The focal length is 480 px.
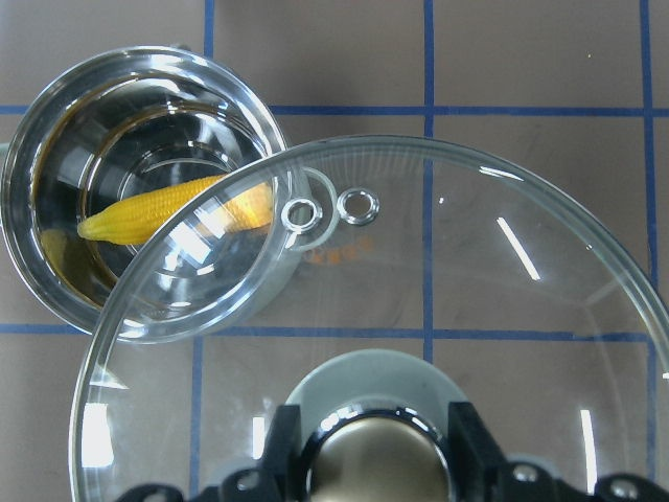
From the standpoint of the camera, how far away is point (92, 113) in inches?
16.70

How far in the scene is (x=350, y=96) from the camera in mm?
521

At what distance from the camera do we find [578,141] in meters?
0.51

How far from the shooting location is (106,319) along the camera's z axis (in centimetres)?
21.5

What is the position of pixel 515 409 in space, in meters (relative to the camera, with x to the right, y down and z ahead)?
(0.179, 0.166, 0.495)

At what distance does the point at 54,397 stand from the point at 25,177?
25.1 centimetres

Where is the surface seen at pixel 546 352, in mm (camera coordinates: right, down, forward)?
(212, 109, 499)

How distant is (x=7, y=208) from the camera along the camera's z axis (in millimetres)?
387

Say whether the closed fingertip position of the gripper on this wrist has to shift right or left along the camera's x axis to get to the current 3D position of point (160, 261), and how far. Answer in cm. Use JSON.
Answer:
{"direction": "left", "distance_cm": 9.5}

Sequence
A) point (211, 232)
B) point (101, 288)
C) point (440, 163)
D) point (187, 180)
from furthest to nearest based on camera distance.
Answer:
point (187, 180) > point (101, 288) > point (211, 232) > point (440, 163)

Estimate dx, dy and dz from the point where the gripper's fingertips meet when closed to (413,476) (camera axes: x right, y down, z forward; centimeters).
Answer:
(0.9, 0.2, -2.9)

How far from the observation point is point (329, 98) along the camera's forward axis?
52.1 cm

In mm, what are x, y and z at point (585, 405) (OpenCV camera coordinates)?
(260, 167, 511)

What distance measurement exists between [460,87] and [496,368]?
0.30 metres

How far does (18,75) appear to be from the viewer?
0.53m

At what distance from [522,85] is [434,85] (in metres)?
0.09

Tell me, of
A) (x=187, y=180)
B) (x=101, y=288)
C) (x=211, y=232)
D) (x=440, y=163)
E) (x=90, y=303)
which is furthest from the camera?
(x=187, y=180)

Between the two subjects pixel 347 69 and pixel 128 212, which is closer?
pixel 128 212

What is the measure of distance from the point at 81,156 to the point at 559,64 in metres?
0.49

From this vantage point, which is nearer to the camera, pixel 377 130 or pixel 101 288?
pixel 101 288

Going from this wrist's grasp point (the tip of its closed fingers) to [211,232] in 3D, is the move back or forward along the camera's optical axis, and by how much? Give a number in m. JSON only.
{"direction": "forward", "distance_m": 0.072}

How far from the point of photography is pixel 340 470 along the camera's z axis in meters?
0.13

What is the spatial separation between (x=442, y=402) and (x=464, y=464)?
0.02 m

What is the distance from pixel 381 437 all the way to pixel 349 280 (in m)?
0.31

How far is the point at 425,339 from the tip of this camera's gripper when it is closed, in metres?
0.35

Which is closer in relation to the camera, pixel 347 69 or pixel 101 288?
pixel 101 288

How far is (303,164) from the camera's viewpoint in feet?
0.71
